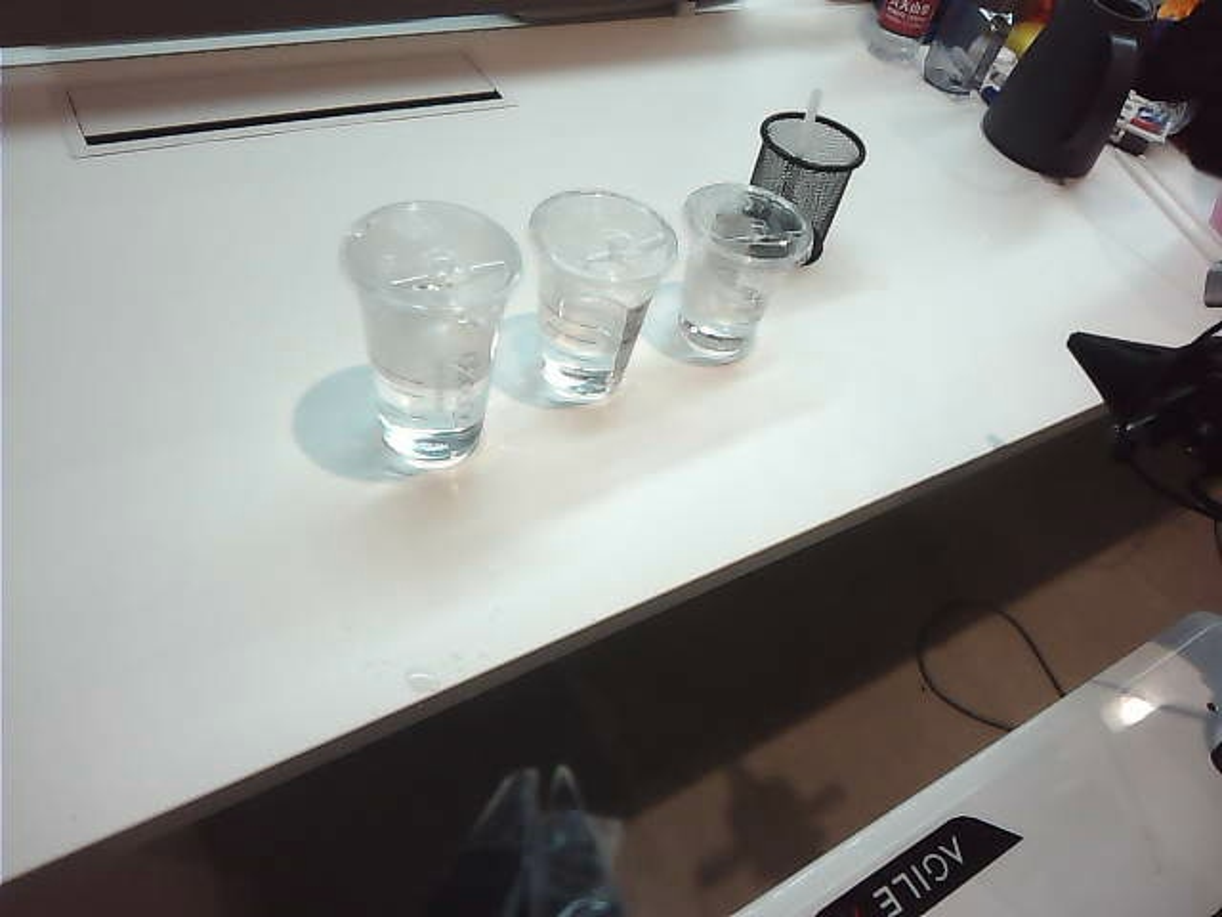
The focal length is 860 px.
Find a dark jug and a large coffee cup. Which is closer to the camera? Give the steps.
Dark jug: pixel (1060, 86), depth ≈ 94.4 cm
Large coffee cup: pixel (430, 335), depth ≈ 47.0 cm
Depths: 47.0 < 94.4
Closer to the camera: large coffee cup
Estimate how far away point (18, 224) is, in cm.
64.2
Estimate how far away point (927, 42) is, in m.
1.15
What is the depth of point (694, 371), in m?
0.68
